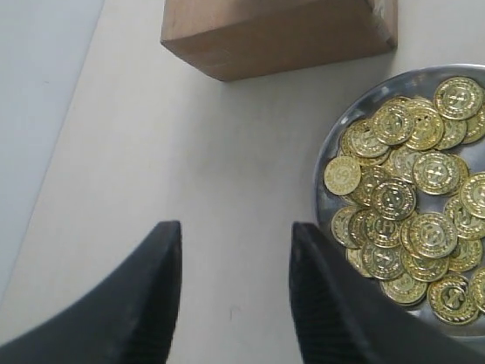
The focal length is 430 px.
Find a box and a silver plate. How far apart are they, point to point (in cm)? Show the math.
Box: pixel (271, 14), depth ~ 34.0 cm
Silver plate: pixel (329, 150), depth ~ 38.0 cm
Gap in the image plane ~ 12.2 cm
Depth gap = 38.0 - 34.0 = 4.0 cm
Distance = sqrt(gap in the image plane**2 + depth gap**2) = sqrt(12.2**2 + 4.0**2) = 12.8 cm
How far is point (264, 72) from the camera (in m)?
0.45
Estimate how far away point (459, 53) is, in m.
0.35
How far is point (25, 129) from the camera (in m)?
0.62
